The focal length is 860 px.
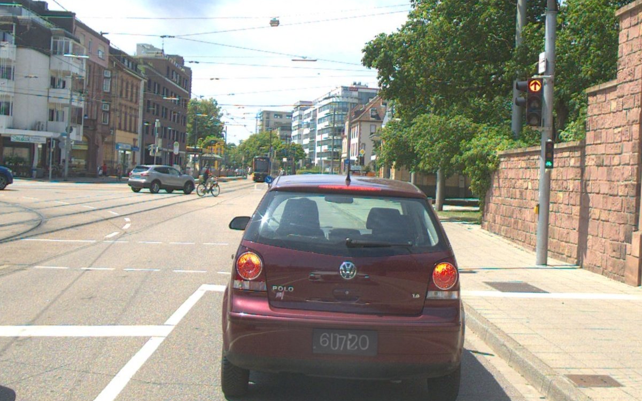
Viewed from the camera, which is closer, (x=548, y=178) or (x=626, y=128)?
(x=626, y=128)

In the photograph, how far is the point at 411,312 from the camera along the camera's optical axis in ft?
18.0

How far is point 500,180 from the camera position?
2168 cm

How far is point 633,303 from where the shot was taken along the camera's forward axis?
33.4ft

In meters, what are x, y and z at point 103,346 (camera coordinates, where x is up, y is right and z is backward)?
(-1.16, -1.81, -7.27)

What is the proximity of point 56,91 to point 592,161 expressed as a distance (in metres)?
67.7

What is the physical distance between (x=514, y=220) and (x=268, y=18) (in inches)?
983

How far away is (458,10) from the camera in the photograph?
80.2 feet

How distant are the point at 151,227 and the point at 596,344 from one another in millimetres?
16092

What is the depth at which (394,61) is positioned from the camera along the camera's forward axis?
2650 centimetres

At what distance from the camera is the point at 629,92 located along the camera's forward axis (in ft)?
41.8

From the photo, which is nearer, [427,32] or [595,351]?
[595,351]

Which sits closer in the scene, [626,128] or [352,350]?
[352,350]

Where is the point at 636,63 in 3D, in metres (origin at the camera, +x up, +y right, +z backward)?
(1.91, 4.63, -12.51)

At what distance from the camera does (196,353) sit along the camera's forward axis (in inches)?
281

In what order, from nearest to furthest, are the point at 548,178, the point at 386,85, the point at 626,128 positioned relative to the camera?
the point at 626,128 < the point at 548,178 < the point at 386,85

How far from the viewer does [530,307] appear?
9619 millimetres

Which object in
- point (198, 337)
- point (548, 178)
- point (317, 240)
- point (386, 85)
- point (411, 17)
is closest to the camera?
point (317, 240)

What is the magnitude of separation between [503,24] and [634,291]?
15761mm

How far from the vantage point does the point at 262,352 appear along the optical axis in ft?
17.6

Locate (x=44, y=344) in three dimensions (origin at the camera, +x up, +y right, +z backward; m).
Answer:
(-1.14, -2.30, -7.28)

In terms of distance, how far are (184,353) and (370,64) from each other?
22456 millimetres

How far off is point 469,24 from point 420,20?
1833 millimetres
